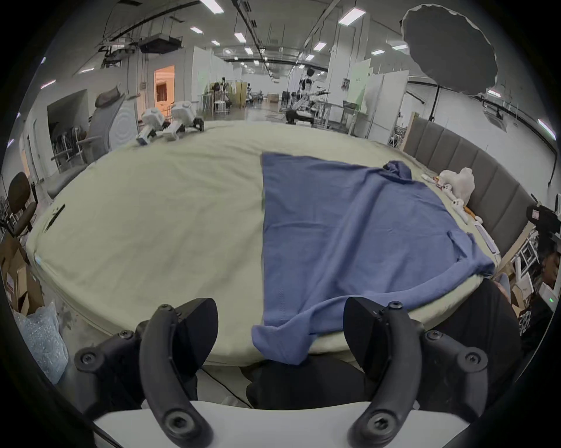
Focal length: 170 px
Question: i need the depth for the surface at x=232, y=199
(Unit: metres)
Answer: approx. 0.274 m

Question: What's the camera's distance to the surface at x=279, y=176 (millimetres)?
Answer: approx. 350 mm

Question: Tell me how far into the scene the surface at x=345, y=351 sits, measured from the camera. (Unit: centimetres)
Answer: approx. 13.2 cm

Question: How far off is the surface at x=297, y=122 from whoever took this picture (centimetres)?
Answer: approx. 312.5 cm

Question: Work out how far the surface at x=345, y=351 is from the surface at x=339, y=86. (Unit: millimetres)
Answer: approx. 6546 mm

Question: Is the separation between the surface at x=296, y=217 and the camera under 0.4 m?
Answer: yes

